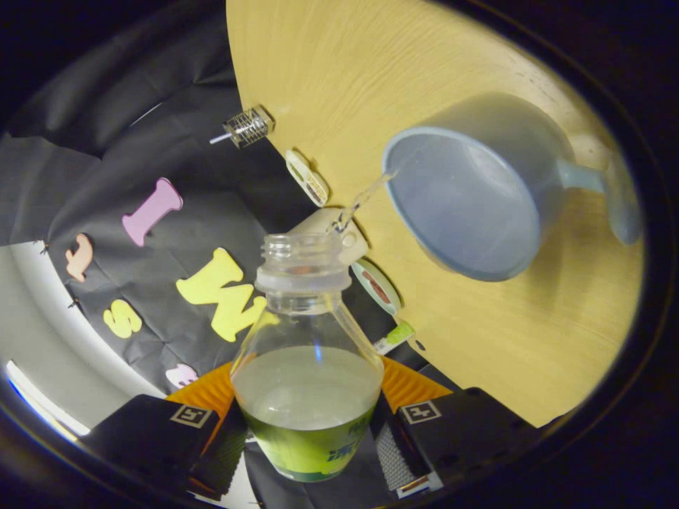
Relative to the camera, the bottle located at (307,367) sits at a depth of 2.9 inches.
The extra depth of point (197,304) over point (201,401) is 24.7 inches.
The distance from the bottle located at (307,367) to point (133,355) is 47.6 inches.
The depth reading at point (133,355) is 24.6 inches.
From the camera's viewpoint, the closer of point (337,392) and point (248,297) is point (337,392).
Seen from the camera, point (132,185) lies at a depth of 21.9 inches.
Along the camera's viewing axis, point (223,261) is 27.5 inches out.
